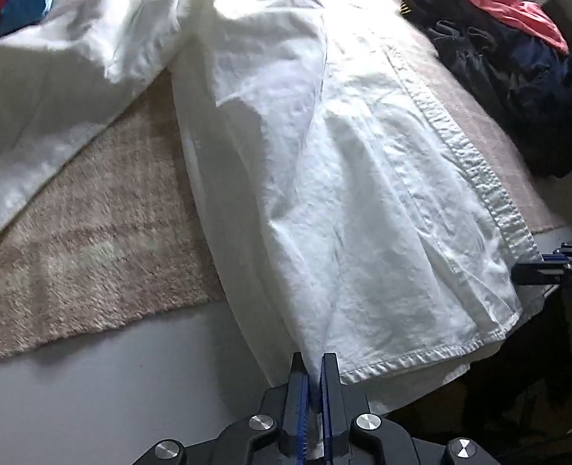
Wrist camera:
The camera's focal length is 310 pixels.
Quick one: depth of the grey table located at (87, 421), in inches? Depth: 3.9 inches.
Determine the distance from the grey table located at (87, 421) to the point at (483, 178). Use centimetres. About 30.0 centimetres.
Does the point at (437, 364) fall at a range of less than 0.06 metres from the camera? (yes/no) No
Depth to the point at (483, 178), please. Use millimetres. Around 202 millimetres.
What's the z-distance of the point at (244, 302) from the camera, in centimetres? Depth: 12.7 centimetres.
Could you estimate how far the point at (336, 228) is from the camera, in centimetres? 14.4 centimetres.
